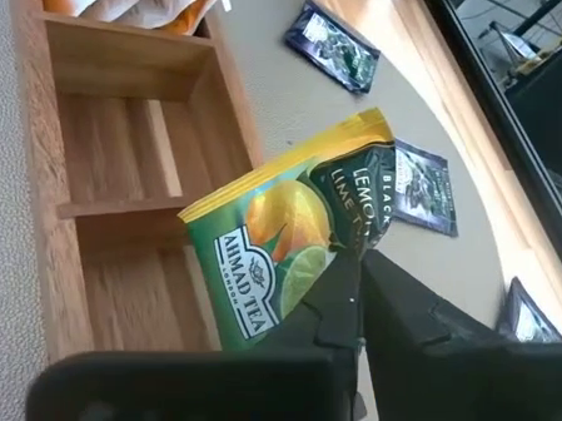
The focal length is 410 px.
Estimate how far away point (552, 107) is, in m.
2.03
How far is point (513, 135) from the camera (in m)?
0.40
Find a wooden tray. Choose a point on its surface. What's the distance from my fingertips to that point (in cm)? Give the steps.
Where the fingertips would meet: at (361, 266), depth ~ 10.9 cm
Wooden tray: at (140, 132), depth ~ 18.6 cm
Ahead = object depth - fingertip depth = 18.6 - 10.9 = 7.7 cm
Right of the fingertips ~ -9.4 cm
Down from the fingertips ~ -4.9 cm
Total distance = sqrt(ahead**2 + right**2 + down**2) = sqrt(7.7**2 + (-9.4)**2 + (-4.9)**2) = 13.1 cm
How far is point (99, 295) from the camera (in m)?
0.14
